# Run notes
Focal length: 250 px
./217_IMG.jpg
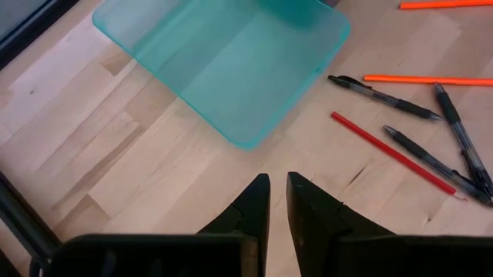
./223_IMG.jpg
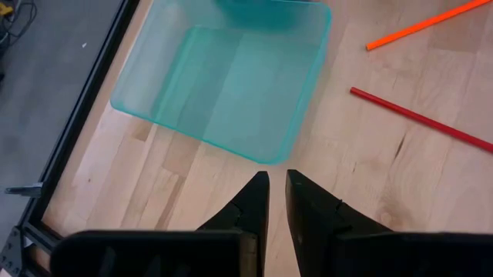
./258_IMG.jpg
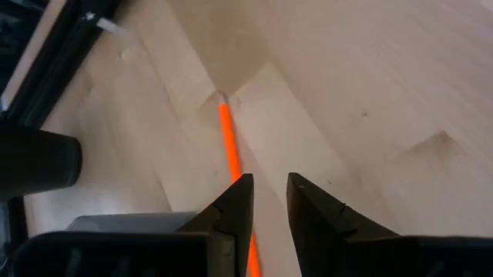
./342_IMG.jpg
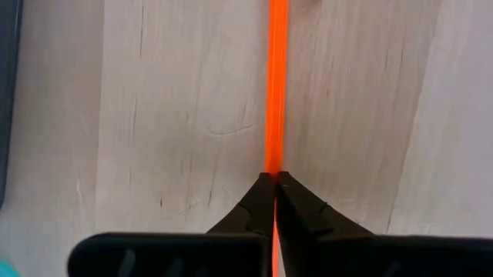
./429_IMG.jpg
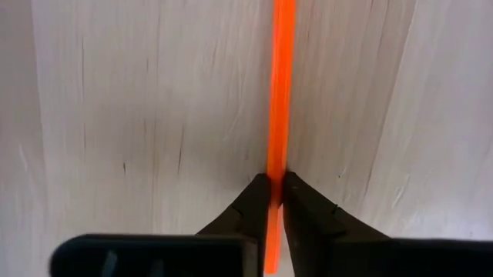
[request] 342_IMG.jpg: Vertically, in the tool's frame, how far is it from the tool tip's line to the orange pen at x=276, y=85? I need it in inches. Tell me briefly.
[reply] Nudge it 1.6 inches up.
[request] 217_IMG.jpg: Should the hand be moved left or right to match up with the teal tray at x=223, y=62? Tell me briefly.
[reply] Left, that's it.
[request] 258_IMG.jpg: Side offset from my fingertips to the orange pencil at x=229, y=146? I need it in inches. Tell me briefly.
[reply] Just about 0.9 inches left.
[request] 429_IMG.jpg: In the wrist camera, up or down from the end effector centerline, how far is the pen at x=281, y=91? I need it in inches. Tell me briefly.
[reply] 1.6 inches up in the wrist view.
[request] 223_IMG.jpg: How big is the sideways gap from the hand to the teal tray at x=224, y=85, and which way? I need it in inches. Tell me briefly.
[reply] I'd say 1.8 inches left.
